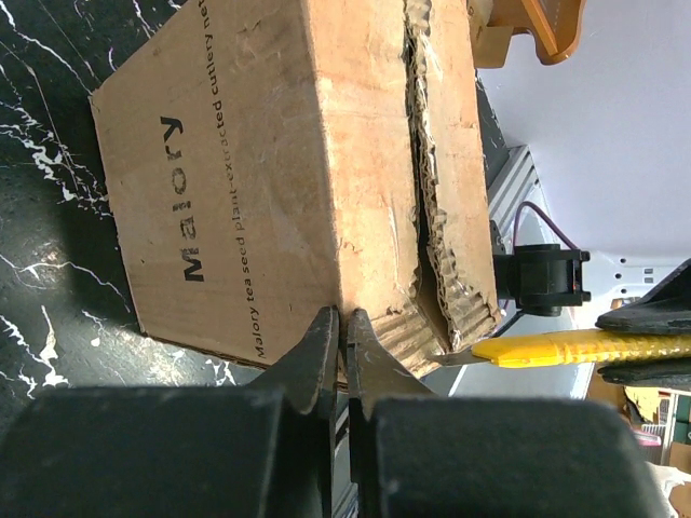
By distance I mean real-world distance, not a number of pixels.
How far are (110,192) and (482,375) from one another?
1.788ft

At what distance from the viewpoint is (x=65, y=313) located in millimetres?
265

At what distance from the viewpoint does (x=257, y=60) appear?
5.51 inches

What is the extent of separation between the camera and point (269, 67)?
0.137m

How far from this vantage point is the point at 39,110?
0.259 m

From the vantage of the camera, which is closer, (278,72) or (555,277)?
(278,72)

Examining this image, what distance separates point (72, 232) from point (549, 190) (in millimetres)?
822

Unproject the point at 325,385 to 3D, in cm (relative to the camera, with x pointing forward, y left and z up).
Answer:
(8.4, 0.4, -2.5)

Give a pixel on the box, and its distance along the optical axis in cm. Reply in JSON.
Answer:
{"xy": [271, 162], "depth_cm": 14.6}

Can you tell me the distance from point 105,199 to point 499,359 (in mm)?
267

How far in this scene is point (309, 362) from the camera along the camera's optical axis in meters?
0.094

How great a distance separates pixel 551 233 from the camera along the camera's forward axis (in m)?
0.834

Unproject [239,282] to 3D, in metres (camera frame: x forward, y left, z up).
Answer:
(0.179, 0.046, -0.008)

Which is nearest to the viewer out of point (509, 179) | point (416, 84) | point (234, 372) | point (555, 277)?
point (416, 84)

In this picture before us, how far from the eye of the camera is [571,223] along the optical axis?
88.6 cm

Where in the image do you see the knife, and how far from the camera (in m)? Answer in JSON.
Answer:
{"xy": [561, 348], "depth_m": 0.154}

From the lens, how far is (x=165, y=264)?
0.236 m

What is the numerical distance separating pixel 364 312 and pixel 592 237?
920 millimetres

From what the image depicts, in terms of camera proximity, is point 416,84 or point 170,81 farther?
point 170,81
